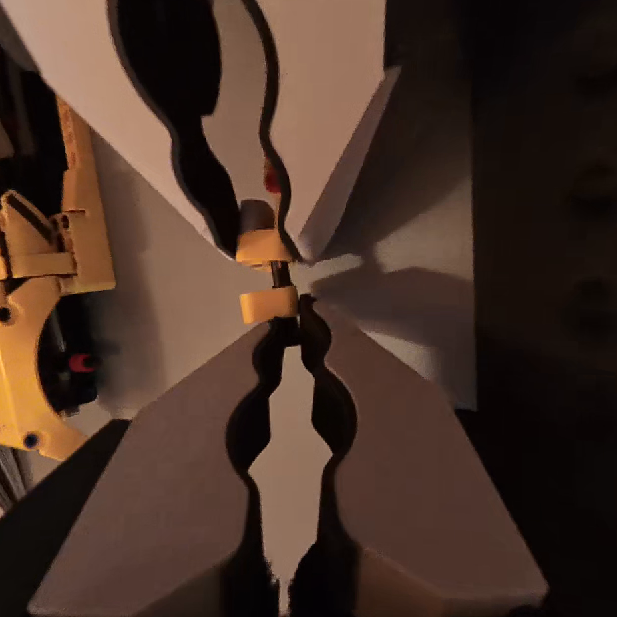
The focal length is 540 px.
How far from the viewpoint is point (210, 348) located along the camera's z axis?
0.197 meters

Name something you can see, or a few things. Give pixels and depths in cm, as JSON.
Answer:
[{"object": "small yellow connector", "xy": [269, 306], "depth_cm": 14.0}]

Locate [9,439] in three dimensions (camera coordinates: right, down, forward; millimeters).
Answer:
(-115, 52, 200)

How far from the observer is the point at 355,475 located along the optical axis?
3.17 inches

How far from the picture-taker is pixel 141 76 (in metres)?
0.103

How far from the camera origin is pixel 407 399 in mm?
98

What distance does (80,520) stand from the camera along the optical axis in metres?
0.072

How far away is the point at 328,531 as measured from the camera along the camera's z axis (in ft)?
0.246

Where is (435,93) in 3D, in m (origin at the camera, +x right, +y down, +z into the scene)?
(0.031, -0.051, 0.137)

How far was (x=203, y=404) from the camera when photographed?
0.095 metres

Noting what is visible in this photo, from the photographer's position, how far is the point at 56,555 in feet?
0.219
